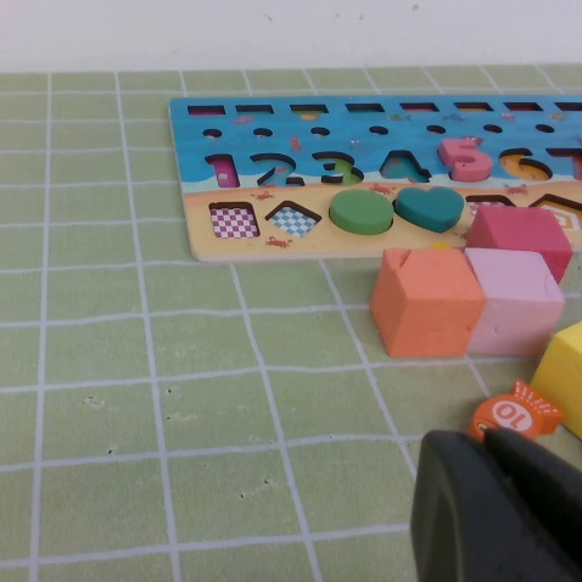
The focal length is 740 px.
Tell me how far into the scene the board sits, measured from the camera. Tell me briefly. 46.1 cm or so.
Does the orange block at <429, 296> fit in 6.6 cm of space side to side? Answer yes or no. yes
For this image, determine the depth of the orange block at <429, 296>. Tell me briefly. 31.5 cm or so.
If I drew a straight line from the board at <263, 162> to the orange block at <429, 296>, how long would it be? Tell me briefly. Best guess: 17.8 cm.
